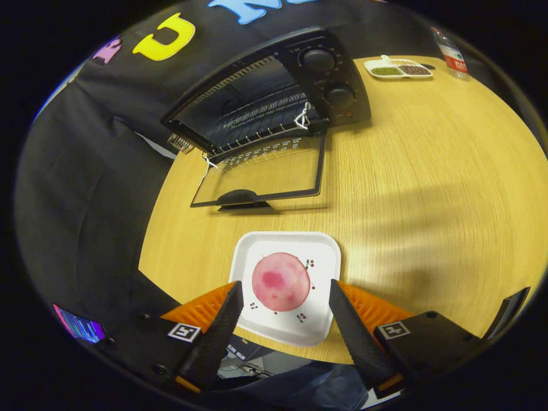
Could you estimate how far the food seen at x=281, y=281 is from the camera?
approximately 21.0 centimetres
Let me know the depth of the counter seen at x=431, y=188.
approximately 15.3 centimetres
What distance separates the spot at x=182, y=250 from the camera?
approximately 38.1 centimetres
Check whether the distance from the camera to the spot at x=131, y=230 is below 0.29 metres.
no
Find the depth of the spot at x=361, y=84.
approximately 16.2 centimetres
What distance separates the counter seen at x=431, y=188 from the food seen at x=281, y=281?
approximately 21.9 centimetres
